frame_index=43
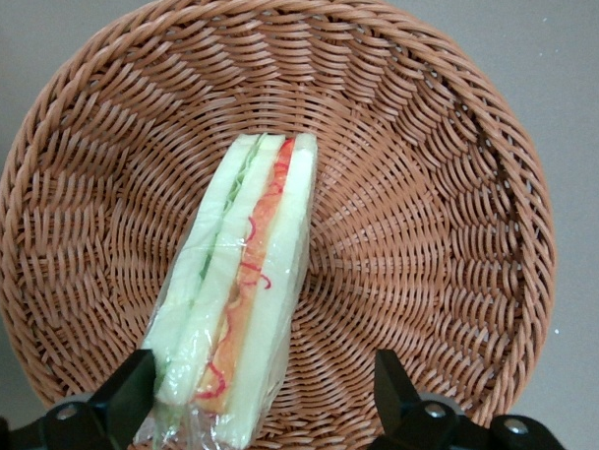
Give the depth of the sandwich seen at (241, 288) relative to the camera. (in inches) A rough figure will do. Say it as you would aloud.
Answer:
Six inches.
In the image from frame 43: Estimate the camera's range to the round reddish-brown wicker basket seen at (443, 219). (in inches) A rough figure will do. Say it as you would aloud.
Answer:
Nine inches.
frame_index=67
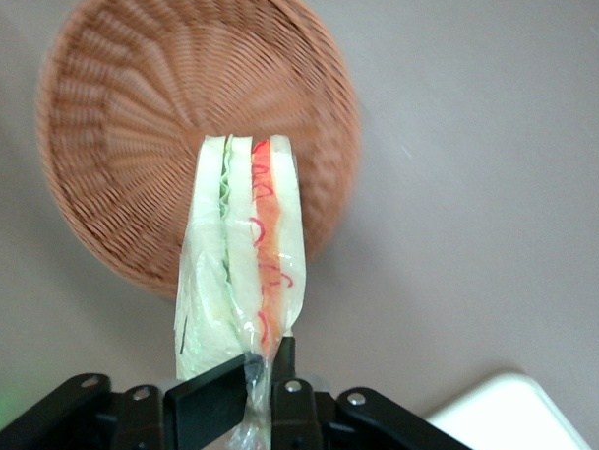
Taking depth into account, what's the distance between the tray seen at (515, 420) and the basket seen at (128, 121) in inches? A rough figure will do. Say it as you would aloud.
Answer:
Twenty inches.
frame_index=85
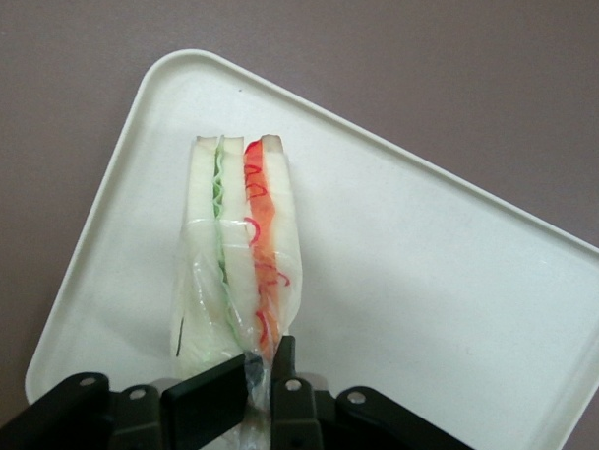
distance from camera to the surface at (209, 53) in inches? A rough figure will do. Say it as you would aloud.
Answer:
Nine inches.
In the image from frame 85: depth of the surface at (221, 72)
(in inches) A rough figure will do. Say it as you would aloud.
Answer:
Ten inches.
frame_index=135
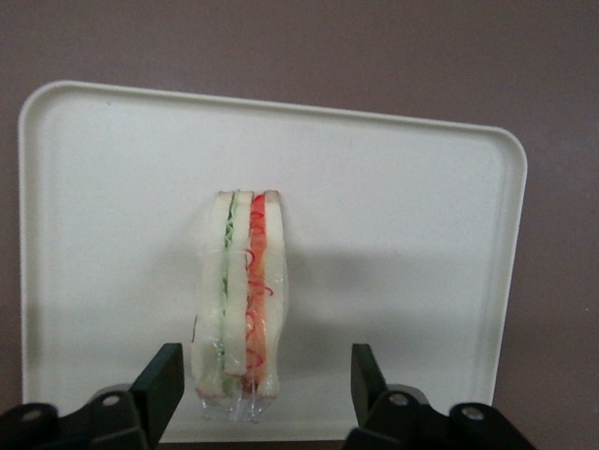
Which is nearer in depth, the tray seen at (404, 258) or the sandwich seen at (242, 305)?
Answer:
The sandwich.
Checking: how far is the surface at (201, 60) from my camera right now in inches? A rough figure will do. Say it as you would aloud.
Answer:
Eleven inches.
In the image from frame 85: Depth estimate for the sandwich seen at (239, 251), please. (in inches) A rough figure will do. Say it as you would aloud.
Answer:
Six inches.
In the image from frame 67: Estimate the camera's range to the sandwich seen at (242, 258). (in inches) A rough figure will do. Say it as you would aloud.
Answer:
Six inches.
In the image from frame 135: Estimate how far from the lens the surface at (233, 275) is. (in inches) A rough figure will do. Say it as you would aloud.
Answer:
Nine inches.
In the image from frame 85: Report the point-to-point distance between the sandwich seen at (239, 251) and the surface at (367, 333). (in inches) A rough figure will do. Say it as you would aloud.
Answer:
Six inches.
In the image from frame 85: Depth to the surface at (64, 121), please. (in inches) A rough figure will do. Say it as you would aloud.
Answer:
Nine inches.
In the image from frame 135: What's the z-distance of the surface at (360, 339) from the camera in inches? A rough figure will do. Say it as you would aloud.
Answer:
Twelve inches.
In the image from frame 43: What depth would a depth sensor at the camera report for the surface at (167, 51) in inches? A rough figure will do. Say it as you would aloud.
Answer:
Eight inches.
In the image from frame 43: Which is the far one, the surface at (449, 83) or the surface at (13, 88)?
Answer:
The surface at (13, 88).
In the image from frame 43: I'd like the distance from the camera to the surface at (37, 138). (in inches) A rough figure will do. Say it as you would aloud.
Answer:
Eight inches.
